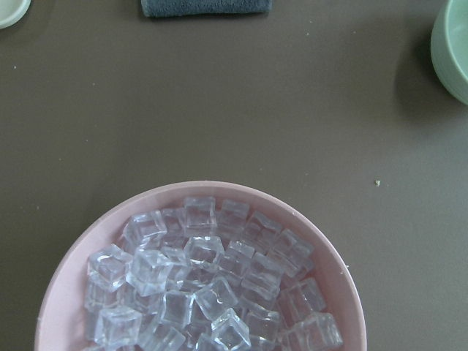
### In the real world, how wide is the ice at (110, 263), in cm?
2.7 centimeters.

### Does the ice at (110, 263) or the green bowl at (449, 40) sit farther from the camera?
The green bowl.

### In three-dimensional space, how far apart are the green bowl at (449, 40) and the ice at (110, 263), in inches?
12.3 inches.

